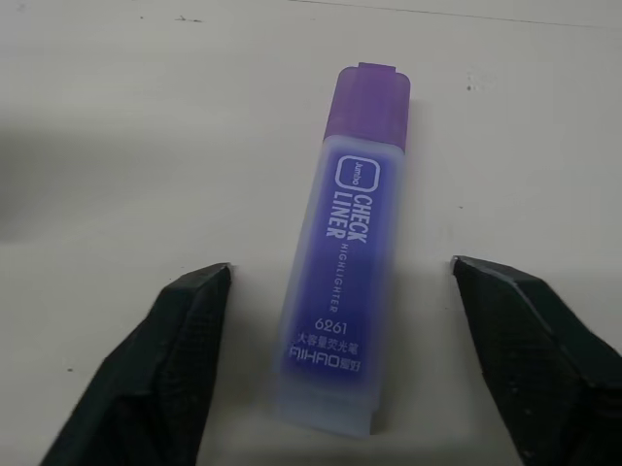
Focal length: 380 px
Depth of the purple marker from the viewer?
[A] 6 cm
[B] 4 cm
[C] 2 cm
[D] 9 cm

D

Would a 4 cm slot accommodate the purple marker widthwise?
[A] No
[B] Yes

B

